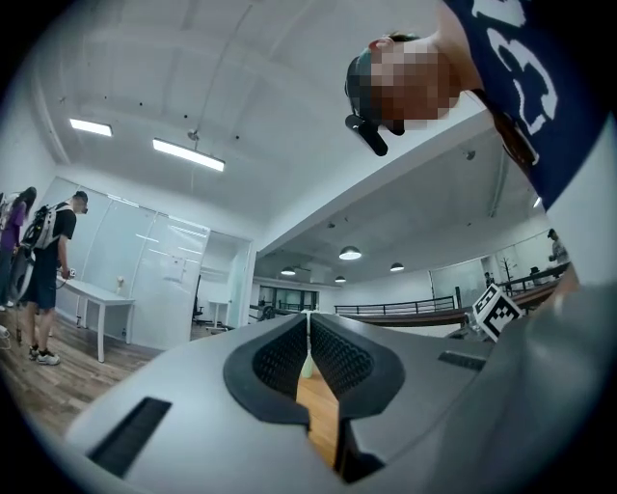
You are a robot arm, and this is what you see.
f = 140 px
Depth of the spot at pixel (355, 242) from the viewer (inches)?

206.4 inches

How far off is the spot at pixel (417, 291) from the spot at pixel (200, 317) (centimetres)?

897.1 centimetres

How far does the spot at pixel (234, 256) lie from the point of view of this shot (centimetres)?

324.2 centimetres

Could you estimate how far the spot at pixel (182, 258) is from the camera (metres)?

2.242 metres

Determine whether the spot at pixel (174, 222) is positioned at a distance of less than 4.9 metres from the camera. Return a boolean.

True

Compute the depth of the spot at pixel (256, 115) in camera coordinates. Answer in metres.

1.901 metres

